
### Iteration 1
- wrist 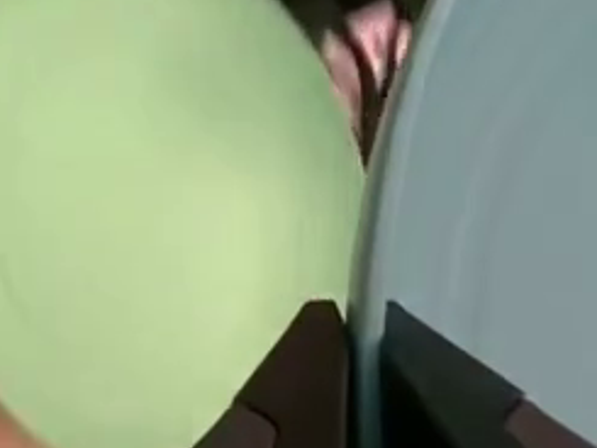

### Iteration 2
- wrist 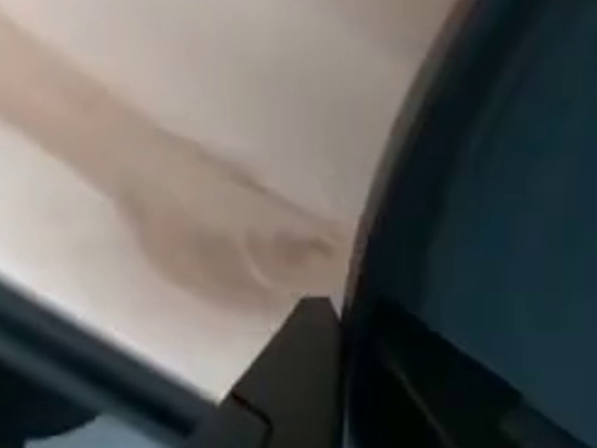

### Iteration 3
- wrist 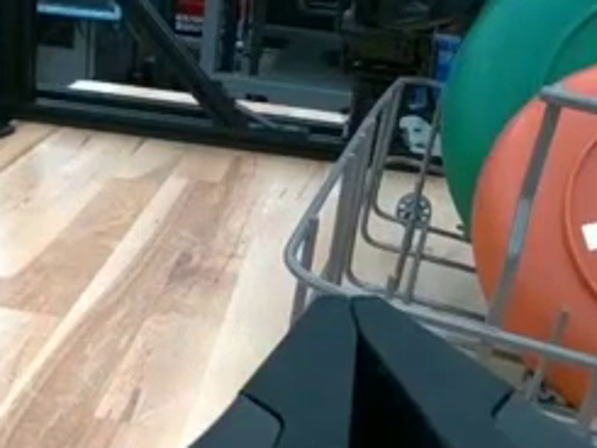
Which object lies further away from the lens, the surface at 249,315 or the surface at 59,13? surface at 59,13
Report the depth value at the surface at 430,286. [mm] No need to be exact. 534
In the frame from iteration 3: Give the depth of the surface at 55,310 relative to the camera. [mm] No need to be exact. 454
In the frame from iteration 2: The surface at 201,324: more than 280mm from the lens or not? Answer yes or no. no
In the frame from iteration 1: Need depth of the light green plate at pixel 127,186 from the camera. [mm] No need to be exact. 328
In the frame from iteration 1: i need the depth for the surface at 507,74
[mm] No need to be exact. 134
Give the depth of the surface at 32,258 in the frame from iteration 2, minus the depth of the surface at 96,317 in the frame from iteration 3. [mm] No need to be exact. -263
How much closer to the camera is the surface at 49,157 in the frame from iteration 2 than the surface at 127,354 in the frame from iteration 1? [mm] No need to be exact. 135
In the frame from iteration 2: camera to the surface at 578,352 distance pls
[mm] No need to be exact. 127
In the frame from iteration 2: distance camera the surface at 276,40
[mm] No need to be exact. 169
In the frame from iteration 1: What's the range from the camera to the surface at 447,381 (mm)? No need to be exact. 79
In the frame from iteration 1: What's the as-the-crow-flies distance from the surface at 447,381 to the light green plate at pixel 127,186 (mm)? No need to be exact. 266
